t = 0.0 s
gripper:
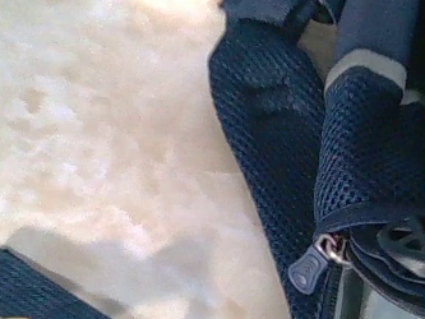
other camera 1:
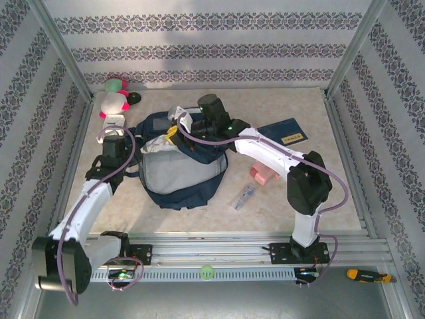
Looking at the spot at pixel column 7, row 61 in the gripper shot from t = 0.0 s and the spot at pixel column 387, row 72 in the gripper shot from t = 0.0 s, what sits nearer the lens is the spot at pixel column 387, row 72 in the gripper shot from t = 0.0 s.
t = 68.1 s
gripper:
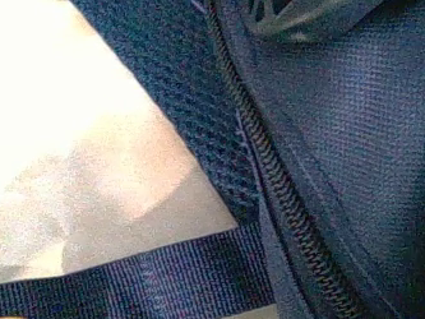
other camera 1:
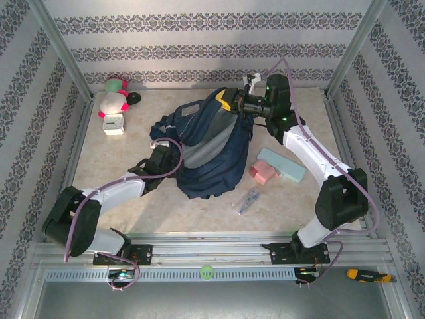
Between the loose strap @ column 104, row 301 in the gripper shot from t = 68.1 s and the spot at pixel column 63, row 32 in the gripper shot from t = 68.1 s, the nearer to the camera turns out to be the loose strap @ column 104, row 301 in the gripper shot from t = 68.1 s.
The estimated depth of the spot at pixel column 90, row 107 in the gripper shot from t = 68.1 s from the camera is 17.2 cm.
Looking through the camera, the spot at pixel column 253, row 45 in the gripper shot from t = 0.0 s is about 24.2 cm away.
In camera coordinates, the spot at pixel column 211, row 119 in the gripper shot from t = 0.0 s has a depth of 26.6 cm.
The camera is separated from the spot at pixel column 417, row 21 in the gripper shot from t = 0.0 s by 23.0 cm.
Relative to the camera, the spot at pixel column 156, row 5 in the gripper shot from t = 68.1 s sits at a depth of 15.9 cm.
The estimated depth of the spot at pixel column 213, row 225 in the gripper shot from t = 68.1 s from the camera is 16.0 cm.
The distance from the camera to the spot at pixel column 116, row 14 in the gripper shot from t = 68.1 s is 16.1 cm.
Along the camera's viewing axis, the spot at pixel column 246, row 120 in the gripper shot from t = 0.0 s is 23.6 cm out.
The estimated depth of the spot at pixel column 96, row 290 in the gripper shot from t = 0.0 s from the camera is 23.1 cm.
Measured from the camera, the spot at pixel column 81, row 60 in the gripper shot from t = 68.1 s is 17.7 cm away.
